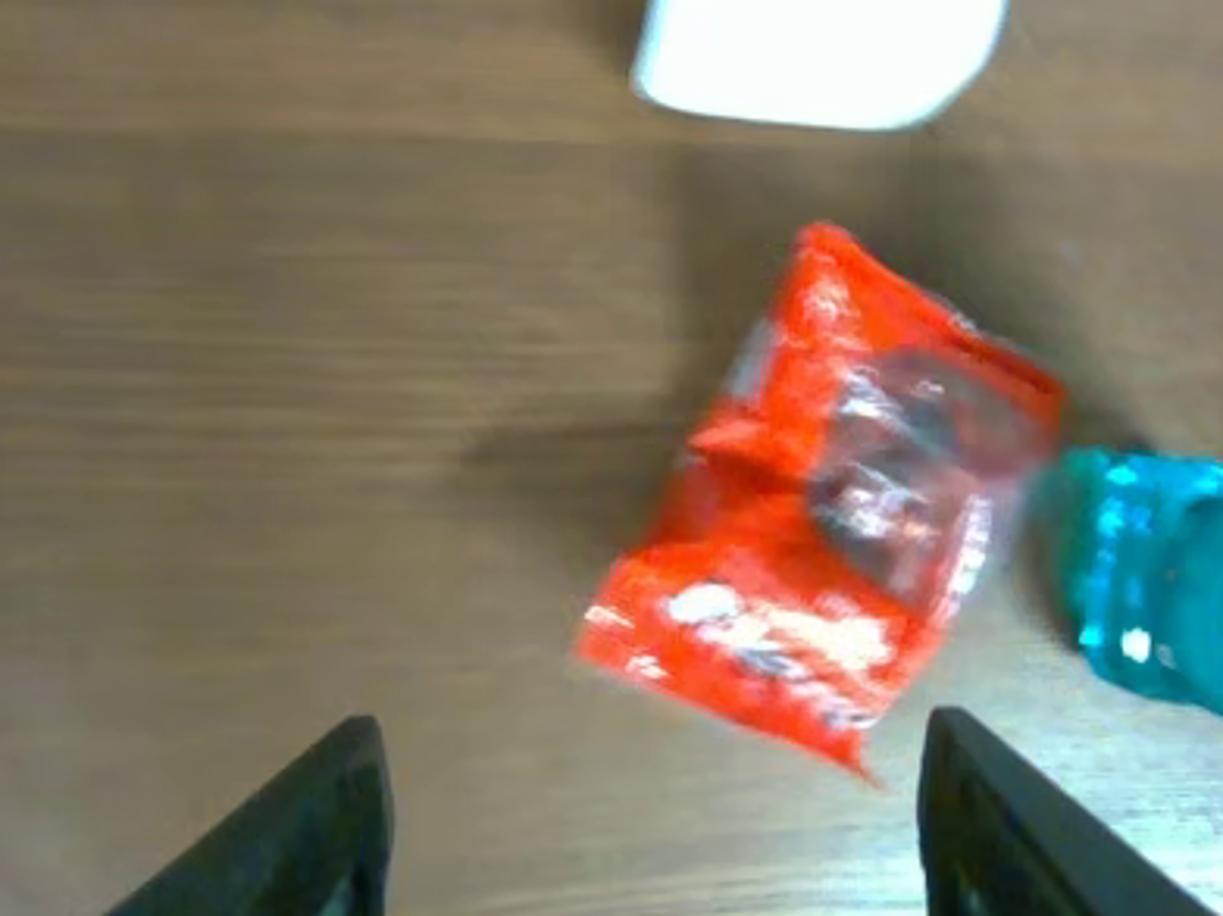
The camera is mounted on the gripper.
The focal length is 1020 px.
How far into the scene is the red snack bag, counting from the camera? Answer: 11.3 inches.
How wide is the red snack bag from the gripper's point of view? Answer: 3.5 inches.
